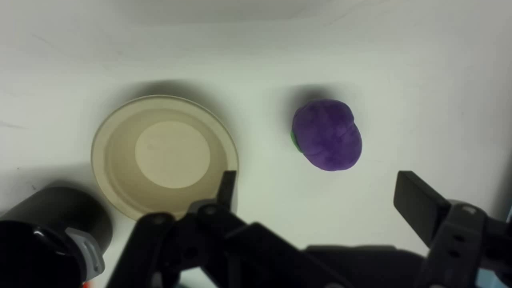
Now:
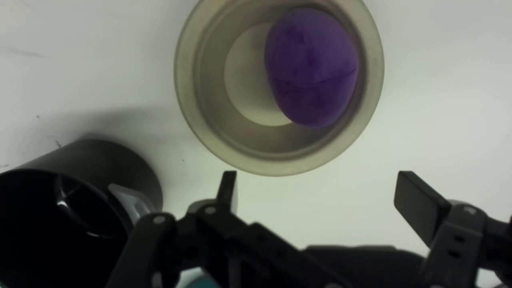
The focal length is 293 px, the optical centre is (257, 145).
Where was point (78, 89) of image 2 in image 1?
[48, 150]
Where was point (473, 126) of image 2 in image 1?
[344, 179]
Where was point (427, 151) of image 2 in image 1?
[312, 195]
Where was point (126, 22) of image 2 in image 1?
[83, 106]
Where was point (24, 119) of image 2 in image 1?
[7, 170]
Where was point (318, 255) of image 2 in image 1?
on the gripper
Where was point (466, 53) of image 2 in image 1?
hidden
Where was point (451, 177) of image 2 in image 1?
[332, 214]
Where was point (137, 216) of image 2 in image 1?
[86, 250]
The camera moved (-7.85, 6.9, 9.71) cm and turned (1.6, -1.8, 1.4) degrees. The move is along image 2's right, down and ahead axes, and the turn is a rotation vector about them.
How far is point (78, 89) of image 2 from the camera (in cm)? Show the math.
Same point in image 1: (48, 150)
Lens distortion: small
Without the rotation = (48, 150) rotated by (-1.6, 1.8, -1.4) degrees = (62, 163)
Shift in y = 163 − 89 = 74 px
Pixels from centre = 163 − 145 = 18 px
Depth = (focal length × move down − pixels from centre × move ahead) / shift = (293 × 6.9 − 18 × 9.71) / 74 = (2021.7 − 174.78) / 74 = 1846.92 / 74 = 25.0 cm
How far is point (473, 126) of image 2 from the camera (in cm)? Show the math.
Same point in image 1: (344, 179)
Lens distortion: small
Without the rotation = (344, 179) rotated by (-1.6, 1.8, -1.4) degrees = (355, 185)
Shift in x = 355 − 473 = -118 px
Pixels from centre = 355 − 257 = 98 px
Depth = (focal length × move right − pixels from centre × move ahead) / shift = (293 × (-7.85) − 98 × 9.71) / (-118) = (-2300.05 − 951.58) / (-118) = -3251.63 / (-118) = 27.6 cm
